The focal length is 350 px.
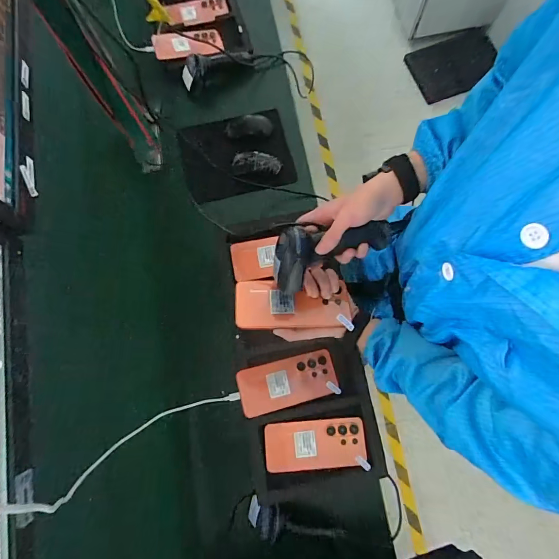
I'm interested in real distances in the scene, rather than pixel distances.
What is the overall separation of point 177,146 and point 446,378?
2.311 feet

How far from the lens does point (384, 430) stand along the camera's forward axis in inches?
51.44

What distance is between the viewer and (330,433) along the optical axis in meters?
0.591

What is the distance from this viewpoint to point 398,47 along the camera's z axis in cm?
164.5

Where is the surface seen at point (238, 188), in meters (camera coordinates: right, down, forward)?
(-0.092, -0.207, 0.786)

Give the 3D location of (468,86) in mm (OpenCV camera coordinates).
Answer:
(836, -853, 1528)

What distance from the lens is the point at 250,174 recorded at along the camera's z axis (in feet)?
2.614

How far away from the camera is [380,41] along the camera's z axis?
1.655 meters

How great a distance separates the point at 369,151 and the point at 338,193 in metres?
0.223

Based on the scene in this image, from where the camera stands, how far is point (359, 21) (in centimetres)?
161.2

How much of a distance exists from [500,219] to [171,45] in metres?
0.892

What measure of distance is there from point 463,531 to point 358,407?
1.180 meters

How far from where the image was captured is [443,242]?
0.373 metres

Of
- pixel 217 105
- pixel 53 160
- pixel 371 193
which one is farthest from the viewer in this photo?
pixel 217 105

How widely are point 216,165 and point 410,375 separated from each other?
23.75 inches

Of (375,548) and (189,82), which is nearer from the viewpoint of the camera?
(375,548)

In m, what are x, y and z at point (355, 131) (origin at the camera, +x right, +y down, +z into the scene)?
(0.345, -0.669, 1.559)

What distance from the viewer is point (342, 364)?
620 millimetres

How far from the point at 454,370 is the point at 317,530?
0.415 metres

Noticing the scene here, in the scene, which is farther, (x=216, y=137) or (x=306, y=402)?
(x=216, y=137)

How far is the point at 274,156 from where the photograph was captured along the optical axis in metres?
0.804

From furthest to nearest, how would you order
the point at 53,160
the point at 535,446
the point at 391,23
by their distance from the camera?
1. the point at 391,23
2. the point at 53,160
3. the point at 535,446
